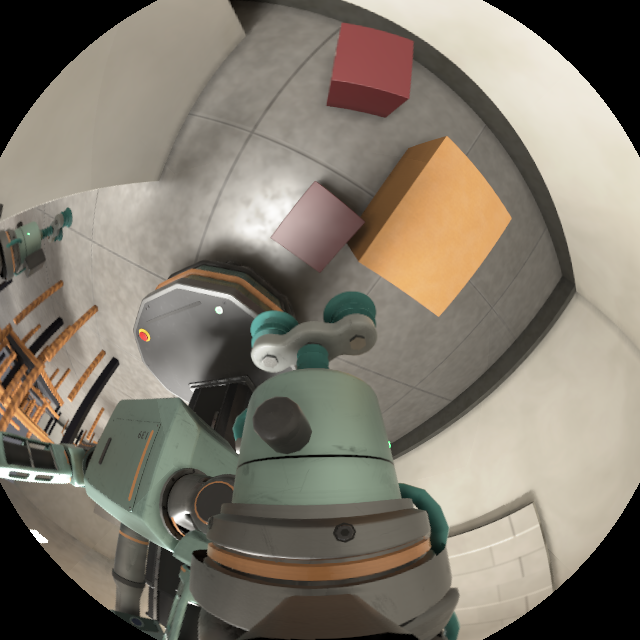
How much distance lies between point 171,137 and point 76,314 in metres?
1.219

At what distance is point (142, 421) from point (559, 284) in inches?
74.71

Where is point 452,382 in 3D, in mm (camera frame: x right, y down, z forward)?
(803, 379, 1105)

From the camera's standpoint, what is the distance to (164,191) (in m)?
0.501

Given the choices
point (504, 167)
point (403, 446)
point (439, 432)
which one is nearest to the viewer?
point (504, 167)

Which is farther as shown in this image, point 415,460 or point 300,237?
point 415,460

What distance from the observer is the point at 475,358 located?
1.003 metres

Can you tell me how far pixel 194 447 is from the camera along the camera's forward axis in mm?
264

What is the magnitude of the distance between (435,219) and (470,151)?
436 mm

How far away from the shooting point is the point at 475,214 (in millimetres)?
394

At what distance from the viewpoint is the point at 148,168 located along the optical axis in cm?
38.5

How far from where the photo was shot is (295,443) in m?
0.043

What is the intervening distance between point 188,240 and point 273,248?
1.008ft

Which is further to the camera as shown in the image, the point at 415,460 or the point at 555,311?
the point at 415,460

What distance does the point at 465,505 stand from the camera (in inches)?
29.94

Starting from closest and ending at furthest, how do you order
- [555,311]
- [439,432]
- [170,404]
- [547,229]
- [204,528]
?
[204,528] < [170,404] < [547,229] < [555,311] < [439,432]

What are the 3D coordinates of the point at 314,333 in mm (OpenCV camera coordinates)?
(-3, 7, 107)

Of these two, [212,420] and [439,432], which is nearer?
[212,420]

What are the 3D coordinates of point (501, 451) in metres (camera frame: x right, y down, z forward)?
(1.069, 0.774, 0.781)

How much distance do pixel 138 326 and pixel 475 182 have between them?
3.266 ft

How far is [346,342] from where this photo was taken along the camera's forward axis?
11.1 cm

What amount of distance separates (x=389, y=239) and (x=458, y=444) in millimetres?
1430

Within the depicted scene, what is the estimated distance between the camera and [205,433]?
30.2cm
